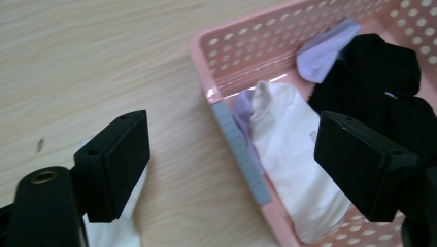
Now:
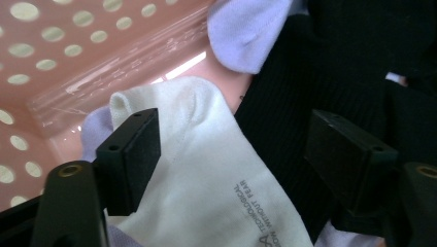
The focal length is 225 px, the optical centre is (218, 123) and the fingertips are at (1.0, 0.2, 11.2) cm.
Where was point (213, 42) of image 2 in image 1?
[299, 67]
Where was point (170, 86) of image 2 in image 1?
[274, 85]
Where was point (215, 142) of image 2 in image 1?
[298, 113]
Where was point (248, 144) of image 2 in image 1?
[316, 115]
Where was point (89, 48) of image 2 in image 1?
[242, 62]
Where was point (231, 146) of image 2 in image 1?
[306, 115]
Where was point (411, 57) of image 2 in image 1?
[399, 86]
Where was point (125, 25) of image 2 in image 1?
[259, 54]
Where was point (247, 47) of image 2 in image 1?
[316, 71]
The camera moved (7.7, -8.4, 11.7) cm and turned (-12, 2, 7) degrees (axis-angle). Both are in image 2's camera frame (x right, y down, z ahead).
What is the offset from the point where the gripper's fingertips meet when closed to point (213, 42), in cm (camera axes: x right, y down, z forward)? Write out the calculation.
Match in image 1: (299, 67)
Lens distortion: small
With the camera's turn undone = (299, 67) rotated by (12, -2, -7) degrees = (286, 4)
Parallax in x = 286 - 213 = 73 px
Pixels from centre = 286 - 218 = 68 px
Depth = (focal length * move right - pixels from centre * move ahead) / parallax = (225 * 7.7 - 68 * 11.7) / 73 = (1732.5 - 795.6) / 73 = 936.9 / 73 = 12.8 cm
Right of the camera = (x - centre x) * depth / focal length = (213 - 218) * 12.8 / 225 = -0.3 cm
Down from the camera = (y - centre y) * depth / focal length = (42 - 123) * 12.8 / 225 = -4.6 cm
Offset = (right, down, depth) - fingertips = (-0.3, -4.6, 12.8) - (1.0, 0.2, 11.2) = (-1.3, -4.8, 1.6) cm
Is that point where the fingertips would close? no
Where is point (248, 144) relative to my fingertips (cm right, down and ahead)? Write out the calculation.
Match in image 1: (316, 115)
Lens distortion: small
With the camera's turn undone = (316, 115) rotated by (12, -2, -7) degrees = (305, 55)
Parallax in y = 55 - 144 = -89 px
Pixels from centre = 55 - 123 = -68 px
Depth = (focal length * move down - pixels from centre * move ahead) / parallax = (225 * (-8.4) - (-68) * 11.7) / (-89) = (-1890 - (-795.6)) / (-89) = -1094.4 / (-89) = 12.3 cm
Right of the camera = (x - centre x) * depth / focal length = (248 - 218) * 12.3 / 225 = 1.6 cm
Down from the camera = (y - centre y) * depth / focal length = (144 - 123) * 12.3 / 225 = 1.1 cm
Offset = (right, down, depth) - fingertips = (1.6, 1.1, 12.3) - (1.0, 0.2, 11.2) = (0.6, 0.9, 1.1) cm
Is that point where the fingertips would close? maybe
